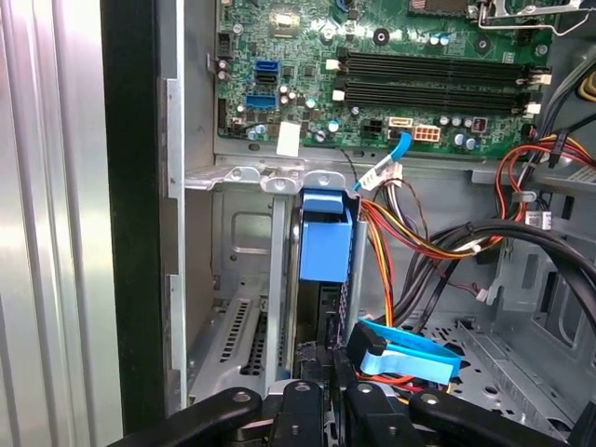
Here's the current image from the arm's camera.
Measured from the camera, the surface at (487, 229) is 10 in away.
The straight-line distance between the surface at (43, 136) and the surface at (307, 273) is 11 in.
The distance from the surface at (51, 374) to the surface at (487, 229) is 16 in.
